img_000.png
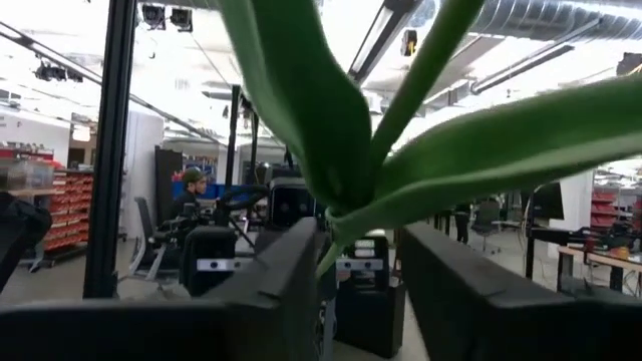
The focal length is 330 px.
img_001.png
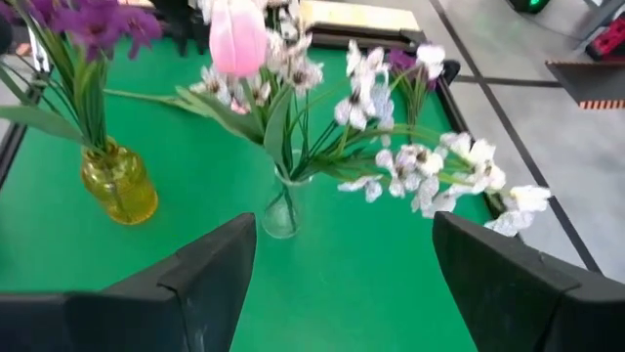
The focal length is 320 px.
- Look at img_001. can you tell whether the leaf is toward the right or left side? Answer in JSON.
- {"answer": "left"}
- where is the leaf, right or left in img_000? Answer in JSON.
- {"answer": "right"}
